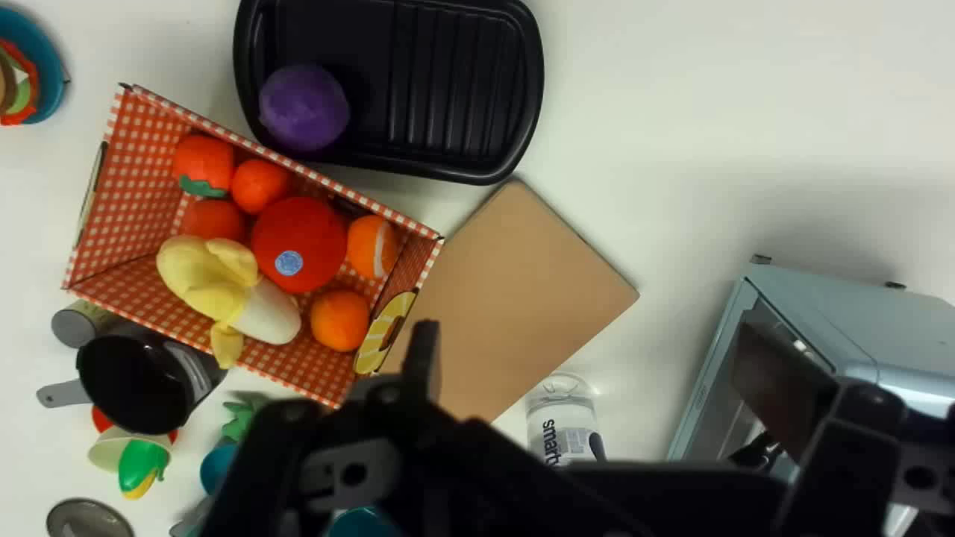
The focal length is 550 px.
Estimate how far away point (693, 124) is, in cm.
47.8
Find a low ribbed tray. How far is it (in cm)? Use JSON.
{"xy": [448, 83], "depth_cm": 47.0}
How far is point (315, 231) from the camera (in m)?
0.459
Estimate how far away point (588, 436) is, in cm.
50.2
